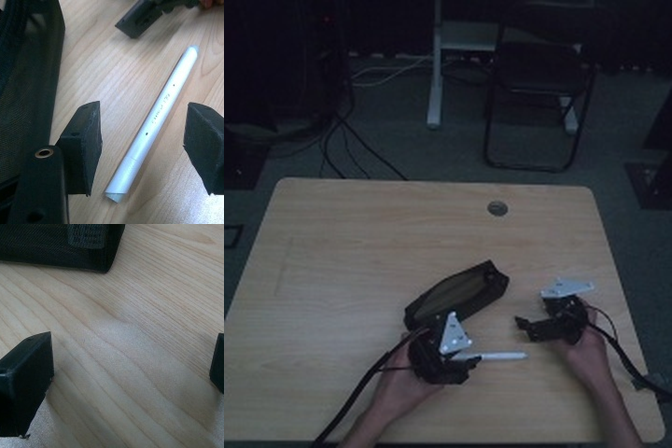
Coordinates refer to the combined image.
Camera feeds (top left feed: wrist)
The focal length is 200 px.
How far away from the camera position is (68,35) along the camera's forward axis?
21.5 centimetres

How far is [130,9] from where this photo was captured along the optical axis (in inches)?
6.96

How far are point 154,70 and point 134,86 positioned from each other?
2.5cm

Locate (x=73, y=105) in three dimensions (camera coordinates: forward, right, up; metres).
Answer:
(0.171, -0.032, 0.006)

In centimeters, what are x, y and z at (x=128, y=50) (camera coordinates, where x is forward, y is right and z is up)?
(19.7, 1.6, 6.1)

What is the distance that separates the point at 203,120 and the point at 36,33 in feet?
0.366

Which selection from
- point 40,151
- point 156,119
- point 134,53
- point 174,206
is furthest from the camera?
point 134,53

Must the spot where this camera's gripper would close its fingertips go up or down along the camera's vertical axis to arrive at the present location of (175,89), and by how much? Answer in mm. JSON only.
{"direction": "up", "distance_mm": 25}

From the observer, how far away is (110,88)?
176mm

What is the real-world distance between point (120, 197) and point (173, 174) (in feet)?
0.130

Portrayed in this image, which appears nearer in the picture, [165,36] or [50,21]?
[50,21]

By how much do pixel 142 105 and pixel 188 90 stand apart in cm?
4.3

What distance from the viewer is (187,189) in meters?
0.130

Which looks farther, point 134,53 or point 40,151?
point 134,53

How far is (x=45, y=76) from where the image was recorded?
0.146 meters

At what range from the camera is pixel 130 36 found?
19.9cm

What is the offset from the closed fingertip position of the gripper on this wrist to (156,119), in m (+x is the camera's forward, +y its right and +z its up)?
(0.034, 0.015, 0.001)

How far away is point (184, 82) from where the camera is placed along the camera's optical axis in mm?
166

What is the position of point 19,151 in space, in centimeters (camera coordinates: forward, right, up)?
(9.5, -4.2, -1.8)

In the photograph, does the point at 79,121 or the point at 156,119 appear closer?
the point at 79,121

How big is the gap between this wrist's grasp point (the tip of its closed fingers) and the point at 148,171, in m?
0.044

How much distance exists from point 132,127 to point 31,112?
2.87 inches

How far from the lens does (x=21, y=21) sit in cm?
11.5

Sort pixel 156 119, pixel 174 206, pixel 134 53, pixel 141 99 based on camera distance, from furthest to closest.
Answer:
pixel 134 53 > pixel 141 99 > pixel 156 119 > pixel 174 206

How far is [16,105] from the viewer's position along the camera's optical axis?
0.355 feet

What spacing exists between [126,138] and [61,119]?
0.055 m

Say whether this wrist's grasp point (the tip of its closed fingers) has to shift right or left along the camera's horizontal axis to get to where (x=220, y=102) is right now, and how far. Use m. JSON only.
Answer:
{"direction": "right", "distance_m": 0.071}
